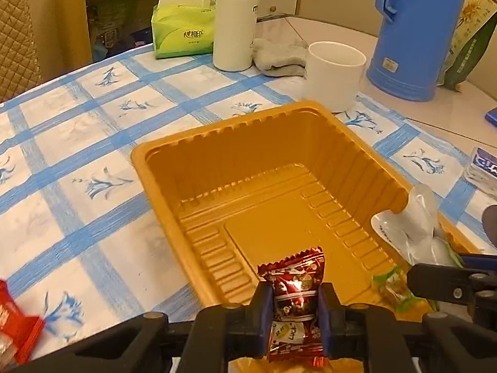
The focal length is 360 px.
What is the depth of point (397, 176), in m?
0.33
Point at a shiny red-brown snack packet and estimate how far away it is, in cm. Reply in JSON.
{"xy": [294, 277], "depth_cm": 15.2}
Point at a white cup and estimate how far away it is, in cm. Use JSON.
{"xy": [334, 65], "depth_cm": 44.7}
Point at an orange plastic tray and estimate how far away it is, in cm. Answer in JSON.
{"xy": [243, 192], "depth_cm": 37.4}
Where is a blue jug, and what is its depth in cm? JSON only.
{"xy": [421, 2], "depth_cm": 47.4}
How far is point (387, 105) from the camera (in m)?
0.56
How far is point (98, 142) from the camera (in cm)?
40.2
